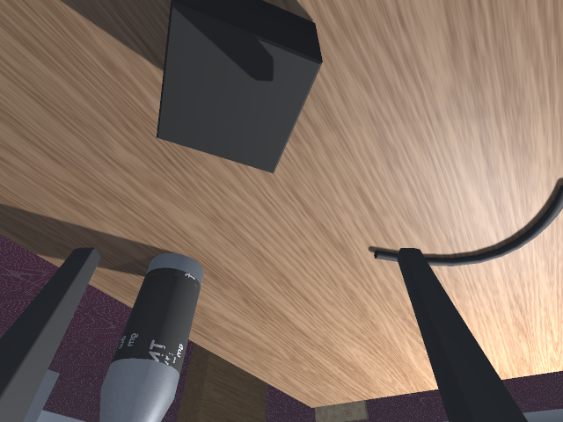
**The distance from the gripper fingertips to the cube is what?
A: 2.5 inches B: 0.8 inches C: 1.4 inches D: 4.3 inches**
A

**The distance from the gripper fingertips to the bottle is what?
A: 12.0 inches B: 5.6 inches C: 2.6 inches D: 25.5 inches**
B

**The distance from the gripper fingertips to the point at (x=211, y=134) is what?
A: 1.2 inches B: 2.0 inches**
B

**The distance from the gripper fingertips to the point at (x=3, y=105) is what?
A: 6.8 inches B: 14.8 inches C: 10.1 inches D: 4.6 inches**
A

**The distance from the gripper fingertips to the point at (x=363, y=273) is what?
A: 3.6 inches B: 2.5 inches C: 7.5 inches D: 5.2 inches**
C

